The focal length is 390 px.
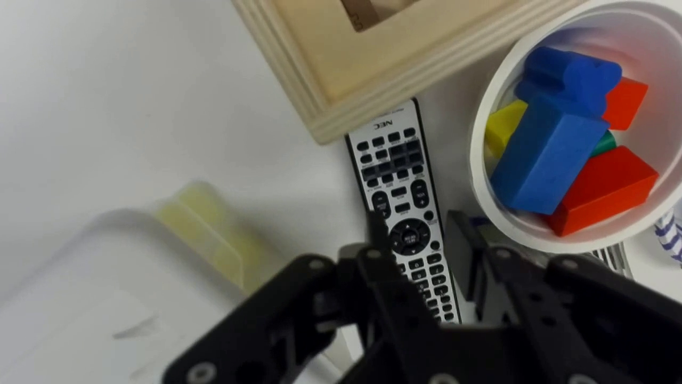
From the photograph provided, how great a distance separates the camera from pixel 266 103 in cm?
25.4

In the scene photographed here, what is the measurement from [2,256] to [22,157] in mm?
78

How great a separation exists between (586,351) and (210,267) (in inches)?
5.05

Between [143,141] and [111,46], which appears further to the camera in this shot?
[143,141]

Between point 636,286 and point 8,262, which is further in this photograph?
point 8,262

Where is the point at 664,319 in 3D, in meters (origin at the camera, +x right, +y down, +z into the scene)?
(0.078, 0.031, 0.095)

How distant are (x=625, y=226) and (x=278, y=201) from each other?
0.768ft

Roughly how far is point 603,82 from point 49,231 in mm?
370

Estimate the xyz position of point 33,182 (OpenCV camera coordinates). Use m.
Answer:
(-0.203, -0.007, 0.256)

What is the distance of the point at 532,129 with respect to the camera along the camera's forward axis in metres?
0.227

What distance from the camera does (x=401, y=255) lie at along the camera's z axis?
0.968ft

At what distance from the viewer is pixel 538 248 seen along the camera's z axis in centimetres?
25.4

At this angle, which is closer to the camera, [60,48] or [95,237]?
[95,237]

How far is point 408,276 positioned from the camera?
303mm

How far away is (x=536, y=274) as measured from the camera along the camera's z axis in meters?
0.119

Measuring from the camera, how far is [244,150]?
0.265 meters

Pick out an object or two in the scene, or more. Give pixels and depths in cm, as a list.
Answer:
- silver remote [409, 211]: 28.2 cm

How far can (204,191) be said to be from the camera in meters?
0.273
